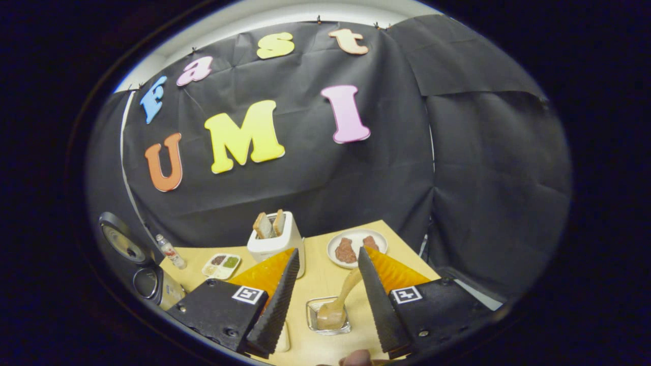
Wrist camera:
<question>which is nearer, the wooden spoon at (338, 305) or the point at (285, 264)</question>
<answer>point at (285, 264)</answer>
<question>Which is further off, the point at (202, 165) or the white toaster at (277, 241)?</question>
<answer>point at (202, 165)</answer>
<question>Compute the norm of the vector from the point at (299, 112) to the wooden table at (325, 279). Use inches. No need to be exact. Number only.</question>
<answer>29</answer>
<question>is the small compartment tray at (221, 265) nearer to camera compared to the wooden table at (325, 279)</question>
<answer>No.</answer>
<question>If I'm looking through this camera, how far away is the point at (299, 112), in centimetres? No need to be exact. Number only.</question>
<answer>67</answer>
